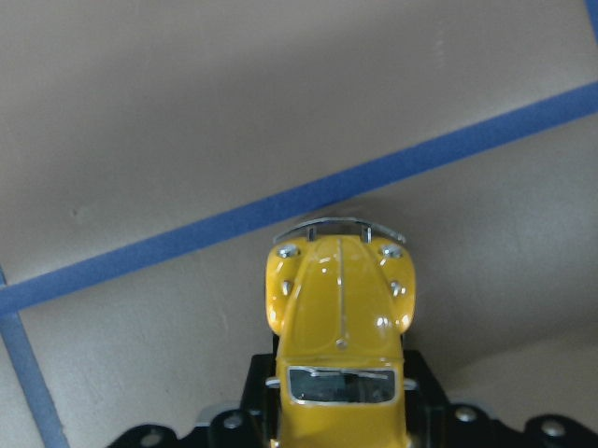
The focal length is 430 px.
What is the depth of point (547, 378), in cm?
15.7
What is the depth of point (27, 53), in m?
0.164
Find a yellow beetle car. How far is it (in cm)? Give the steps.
Position in the image: (341, 285)
Endpoints: (274, 332), (403, 332)
Span in pixels = 403 - 274 = 129 px
Physical span: about 4.0 cm
Depth = focal length * physical span / span in pixels = 430 * 4.0 / 129 = 13.3 cm
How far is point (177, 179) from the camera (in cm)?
16.2
